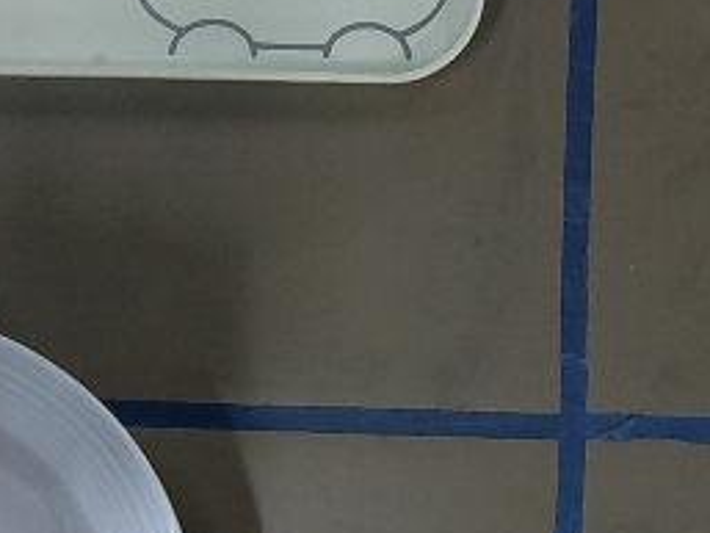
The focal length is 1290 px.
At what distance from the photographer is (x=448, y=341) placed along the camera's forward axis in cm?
47.9

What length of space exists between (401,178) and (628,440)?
0.424 ft

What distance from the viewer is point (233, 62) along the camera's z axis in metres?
0.492

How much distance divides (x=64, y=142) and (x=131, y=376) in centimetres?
9.0

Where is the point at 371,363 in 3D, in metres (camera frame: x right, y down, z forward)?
(0.006, 0.036, 0.482)

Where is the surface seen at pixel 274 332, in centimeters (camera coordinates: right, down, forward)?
(-2.9, 2.5, 48.7)

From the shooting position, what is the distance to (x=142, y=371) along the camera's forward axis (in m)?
0.493

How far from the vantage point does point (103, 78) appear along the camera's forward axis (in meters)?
0.499

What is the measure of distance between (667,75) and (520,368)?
12.2 cm

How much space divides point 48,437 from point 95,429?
0.018 metres

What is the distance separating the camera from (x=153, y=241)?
0.494 metres

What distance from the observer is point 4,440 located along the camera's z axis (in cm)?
47.4

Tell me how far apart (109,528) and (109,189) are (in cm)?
12.6

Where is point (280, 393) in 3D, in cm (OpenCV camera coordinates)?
(-2.7, 4.7, 48.6)

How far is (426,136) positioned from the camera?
0.483 m

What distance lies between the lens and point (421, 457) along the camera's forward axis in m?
0.478

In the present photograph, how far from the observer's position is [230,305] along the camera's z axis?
19.27 inches

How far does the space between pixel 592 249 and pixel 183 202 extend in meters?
0.153
